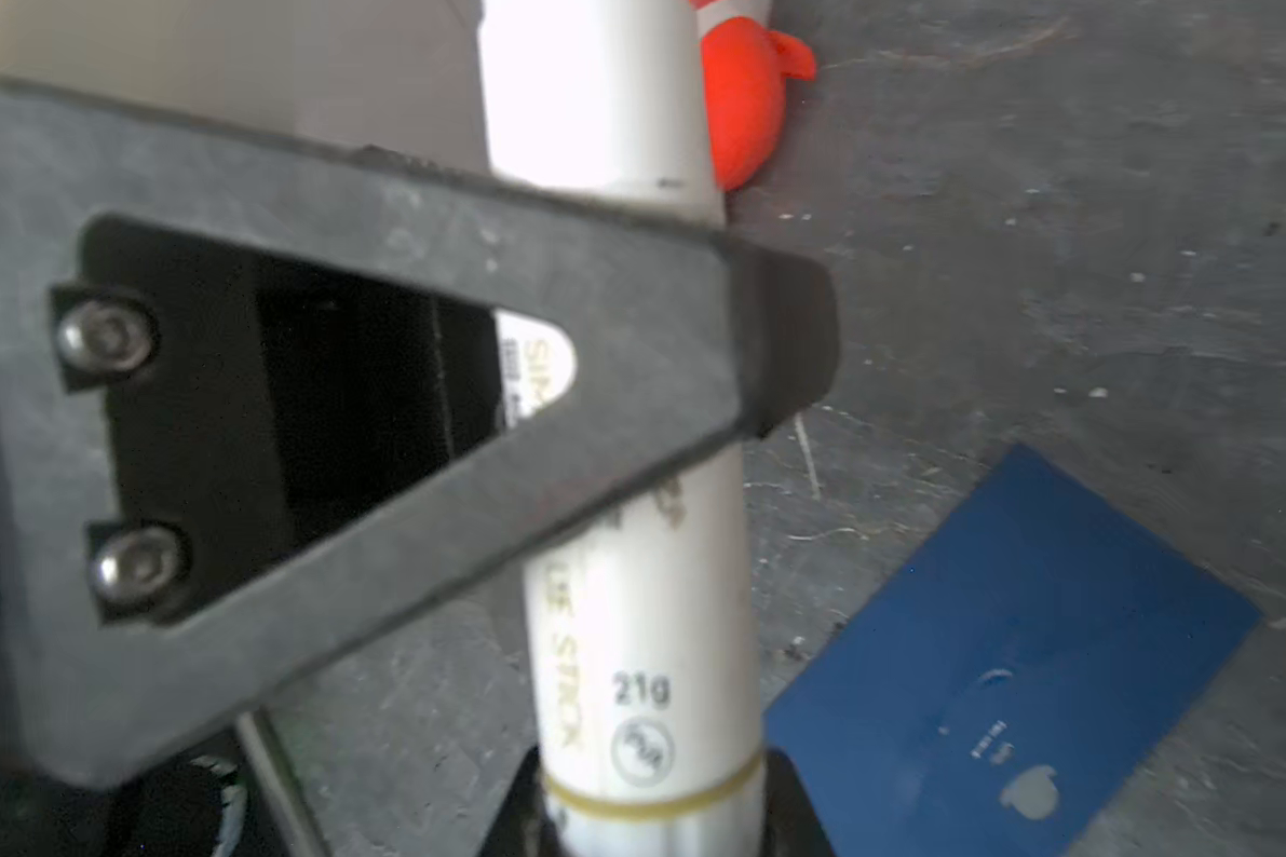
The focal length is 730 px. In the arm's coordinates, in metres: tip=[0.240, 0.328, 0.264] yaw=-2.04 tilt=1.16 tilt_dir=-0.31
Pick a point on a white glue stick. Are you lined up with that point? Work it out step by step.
White glue stick: pixel (590, 44)
Where the gripper would land, going straight down: (654, 781)
Offset right in the image ~ 0.019 m (measured in the arm's xy plane; from this camera angle, the point appears left of the landing spot)
Offset up in the image ~ 0.044 m
Image right, in the arm's axes = (cos(yaw), sin(yaw)) = (cos(-2.04), sin(-2.04)) = (-0.452, -0.892)
Image up, in the arm's axes = (-sin(yaw), cos(yaw)) = (0.892, -0.452)
Move = offset right * image right + offset up * image up = 0.019 * (-0.452, -0.892) + 0.044 * (0.892, -0.452) = (0.031, -0.037) m
Goal = tip + move = (0.240, 0.328) + (0.031, -0.037) = (0.271, 0.291) m
Length of the move = sqrt(0.031**2 + (-0.037)**2) = 0.048 m
Lined up (within 0.02 m)? 0.048 >= 0.02, so no
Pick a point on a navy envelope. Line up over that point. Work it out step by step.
Navy envelope: pixel (963, 728)
Where the gripper would land, going straight down: (654, 781)
Offset right in the image ~ 0.043 m
Offset up in the image ~ 0.054 m
Image right, in the arm's axes = (cos(yaw), sin(yaw)) = (cos(-2.04), sin(-2.04)) = (-0.452, -0.892)
Image up, in the arm's axes = (-sin(yaw), cos(yaw)) = (0.892, -0.452)
Move = offset right * image right + offset up * image up = 0.043 * (-0.452, -0.892) + 0.054 * (0.892, -0.452) = (0.029, -0.063) m
Goal = tip + move = (0.240, 0.328) + (0.029, -0.063) = (0.269, 0.265) m
Length of the move = sqrt(0.029**2 + (-0.063)**2) = 0.069 m
Lined up before the move (within 0.02 m)? 0.069 >= 0.02, so no
